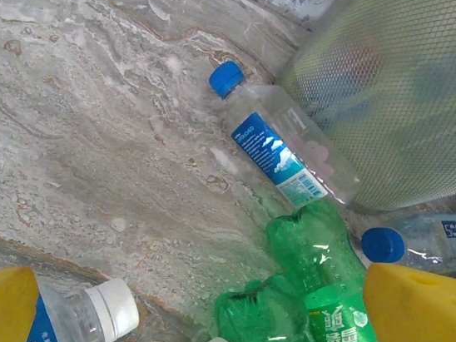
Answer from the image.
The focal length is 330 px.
1. A helper must lay a rope straight from the camera to one object. Which requires the shortest rope, the blue cap located at (227, 75) or the green bottle located at (262, 320)?
Options: the blue cap | the green bottle
the green bottle
2. Starting at the green bottle located at (262, 320) in the picture, which direction, left or right, leads horizontally to the Pocari bottle located at (86, 319)?
Options: left | right
left
3. Suppose the picture is drawn on a screen starting at its top row. Which shows up first, the Pocari bottle located at (86, 319) or the blue cap located at (227, 75)?
Options: the blue cap | the Pocari bottle
the blue cap
4. In a horizontally mirrored copy of this shot, the green bottle located at (262, 320) sits on which side of the Pocari bottle located at (86, 319), left or right?
Options: right | left
left
5. If depth is the z coordinate along the optical axis, pointing away from the lens, is the depth of the blue cap located at (227, 75) higher than that of the green bottle located at (262, 320)?
Options: yes | no
yes
